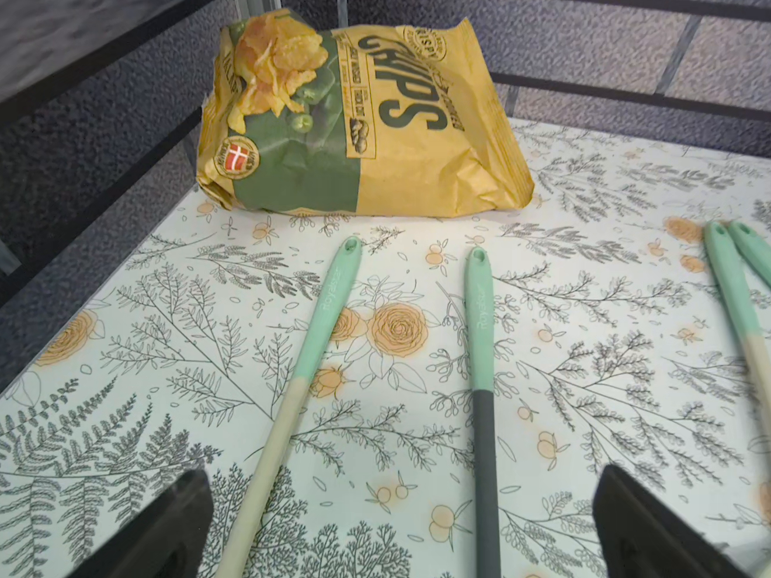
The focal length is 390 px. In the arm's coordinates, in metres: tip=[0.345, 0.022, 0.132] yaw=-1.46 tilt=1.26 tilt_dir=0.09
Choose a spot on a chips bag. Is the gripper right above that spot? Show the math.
Chips bag: at (363, 121)
Spot straight below the gripper: (387, 577)
Error right in the image ≈ -0.022 m
Error up in the image ≈ 0.234 m
Image right, in the arm's axes = (cos(yaw), sin(yaw)) = (cos(-1.46), sin(-1.46)) = (0.111, -0.994)
Image up, in the arm's axes = (-sin(yaw), cos(yaw)) = (0.994, 0.111)
Move = error right × image right + error up × image up = -0.022 × (0.111, -0.994) + 0.234 × (0.994, 0.111) = (0.230, 0.048) m
New position = tip + move = (0.345, 0.022) + (0.230, 0.048) = (0.575, 0.070) m
Length of the move = √(0.230² + 0.048²) = 0.235 m
Lined up (within 0.02 m)? 0.235 ≥ 0.02, so no
